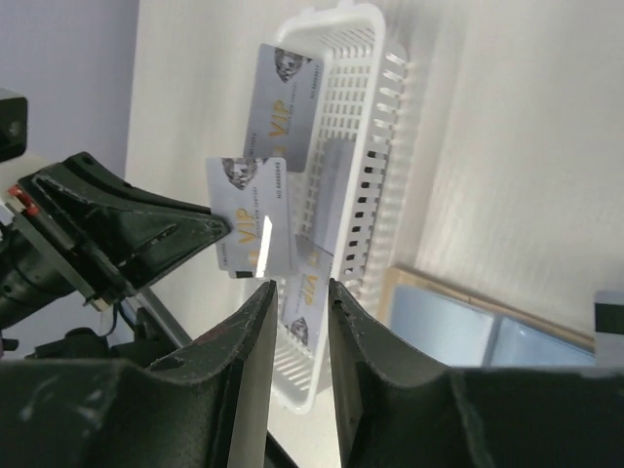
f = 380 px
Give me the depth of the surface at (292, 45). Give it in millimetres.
The depth is 280 millimetres.
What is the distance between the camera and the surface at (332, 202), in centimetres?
It's about 28.6 centimetres away.
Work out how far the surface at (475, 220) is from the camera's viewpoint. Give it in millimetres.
Maybe 214 millimetres.
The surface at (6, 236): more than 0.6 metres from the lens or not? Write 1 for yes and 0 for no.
0
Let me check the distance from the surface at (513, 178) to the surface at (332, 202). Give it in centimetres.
Around 12.5 centimetres.
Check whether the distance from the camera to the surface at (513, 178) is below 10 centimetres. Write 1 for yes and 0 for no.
0
